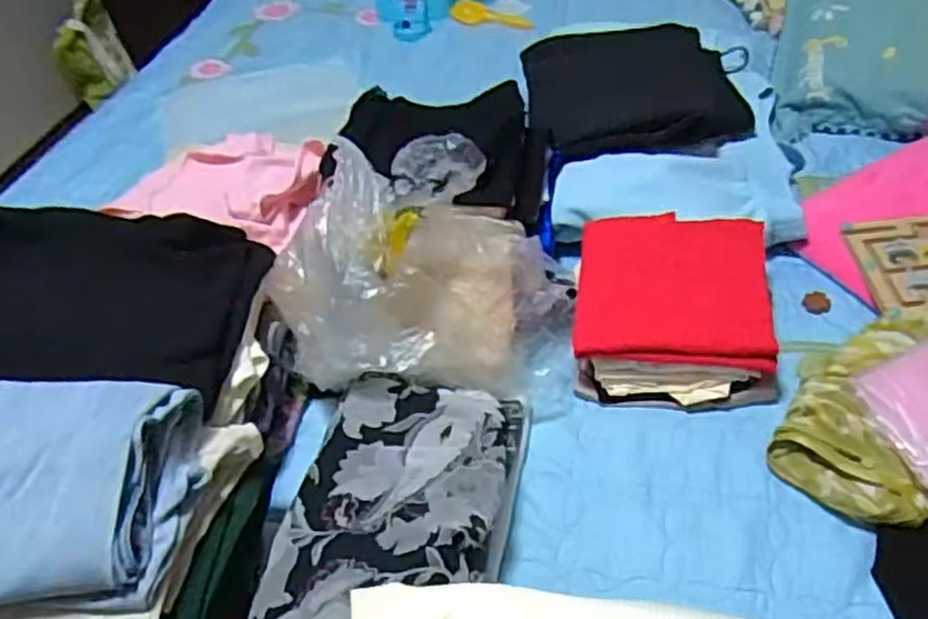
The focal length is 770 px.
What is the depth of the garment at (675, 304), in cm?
77.7
